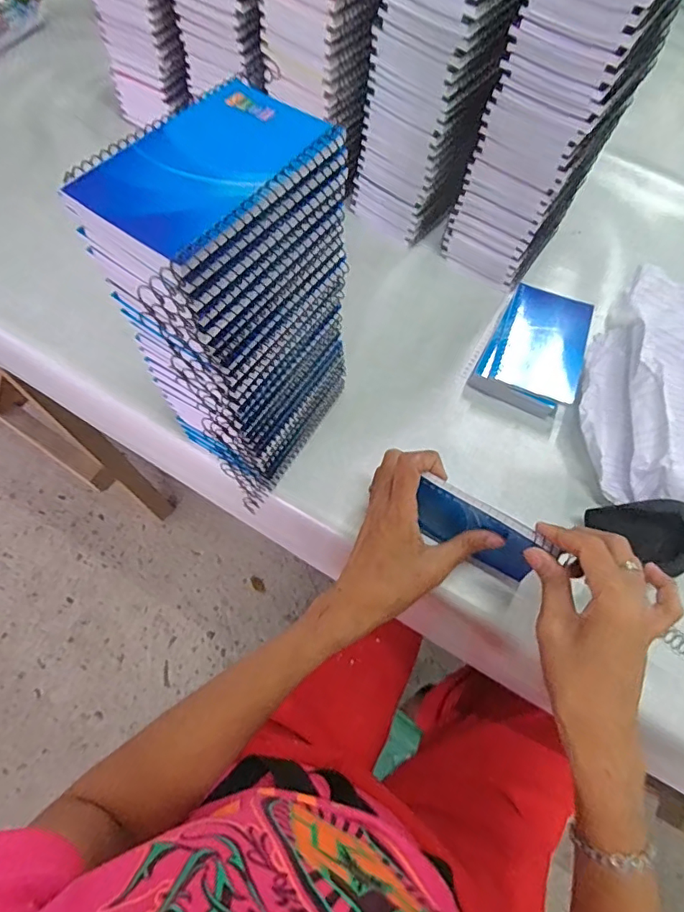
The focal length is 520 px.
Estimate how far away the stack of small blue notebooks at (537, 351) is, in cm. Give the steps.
Edge pixels: (561, 295), (513, 406)
Actual size ≈ 12.5 cm
Size in pixels = √((561 − 513)² + (406 − 295)²) = 121 px
Distance = focal length × actual size / size in pixels = 520 × 12.5 / 121 = 53.7 cm
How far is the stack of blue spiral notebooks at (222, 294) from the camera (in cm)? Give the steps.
Edge pixels: (101, 151), (271, 491)
Actual size ≈ 27.6 cm
Size in pixels = √((271 − 101)² + (491 − 151)²) = 380 px
Distance = focal length × actual size / size in pixels = 520 × 27.6 / 380 = 37.8 cm
